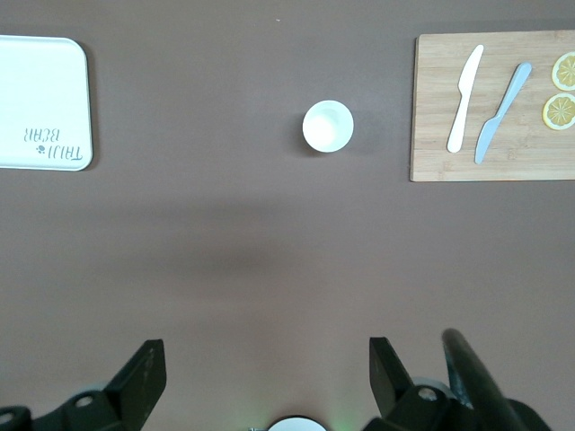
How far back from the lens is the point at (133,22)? About 57.5 centimeters from the camera.
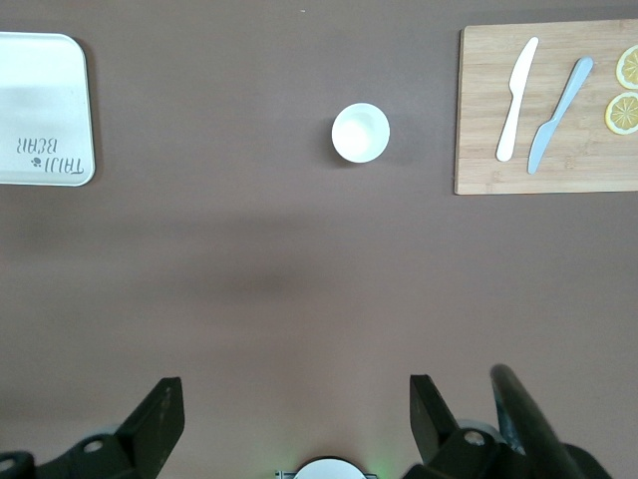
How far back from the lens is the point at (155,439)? About 12.4 centimeters from the camera.
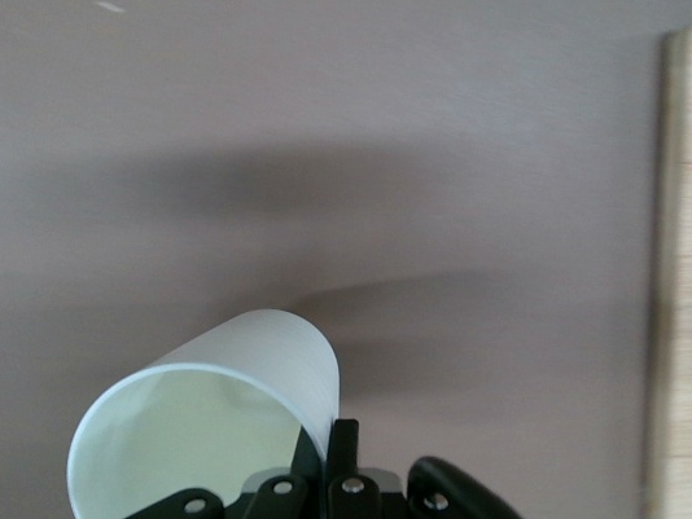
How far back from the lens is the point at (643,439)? About 22.7 centimeters from the camera.
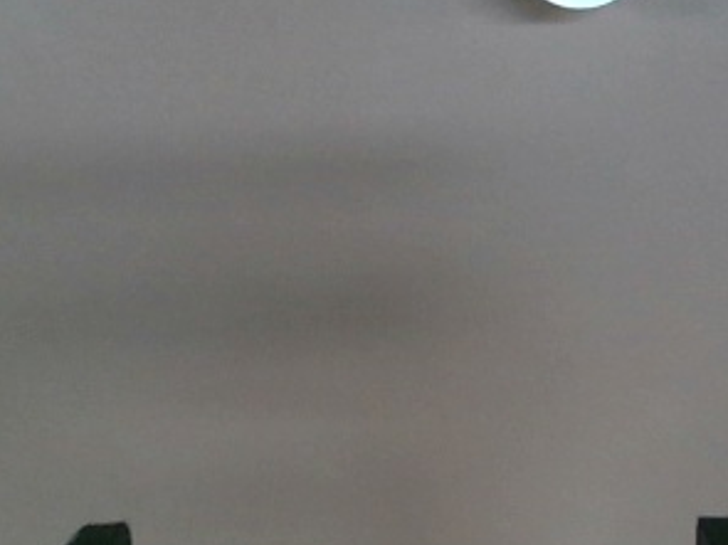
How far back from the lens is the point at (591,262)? About 62.3 centimeters from the camera.
